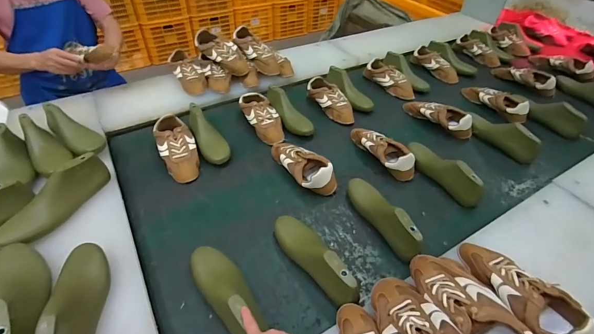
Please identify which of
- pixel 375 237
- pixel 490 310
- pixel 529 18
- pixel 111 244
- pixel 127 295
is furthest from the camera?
pixel 529 18

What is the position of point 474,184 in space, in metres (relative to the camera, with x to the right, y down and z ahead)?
(0.461, 0.046, 0.819)

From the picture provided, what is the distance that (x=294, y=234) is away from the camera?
0.716 meters

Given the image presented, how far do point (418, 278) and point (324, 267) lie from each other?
18.4 cm

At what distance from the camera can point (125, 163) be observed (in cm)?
93.9

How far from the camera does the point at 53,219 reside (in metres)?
0.720

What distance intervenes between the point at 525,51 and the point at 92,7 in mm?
1981

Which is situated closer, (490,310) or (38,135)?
(490,310)

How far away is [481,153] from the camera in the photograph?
1.034 metres

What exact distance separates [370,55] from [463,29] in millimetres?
607

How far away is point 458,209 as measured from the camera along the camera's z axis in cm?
84.8

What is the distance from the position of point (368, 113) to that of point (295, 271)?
678mm

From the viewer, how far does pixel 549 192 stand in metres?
0.819

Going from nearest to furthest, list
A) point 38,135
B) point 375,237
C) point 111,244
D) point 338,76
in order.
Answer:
point 111,244
point 375,237
point 38,135
point 338,76

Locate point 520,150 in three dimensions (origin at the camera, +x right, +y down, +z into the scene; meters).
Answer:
(0.695, -0.051, 0.974)

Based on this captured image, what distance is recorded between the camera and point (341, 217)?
81.6cm

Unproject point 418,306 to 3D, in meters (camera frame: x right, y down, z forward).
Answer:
(0.202, 0.232, 0.528)

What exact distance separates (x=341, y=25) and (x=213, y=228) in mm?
1753

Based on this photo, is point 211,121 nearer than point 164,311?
No

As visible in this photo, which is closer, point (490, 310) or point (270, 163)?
point (490, 310)

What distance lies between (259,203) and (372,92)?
72.5 cm

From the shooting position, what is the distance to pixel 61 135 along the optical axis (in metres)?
0.898

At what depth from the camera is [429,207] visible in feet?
2.792
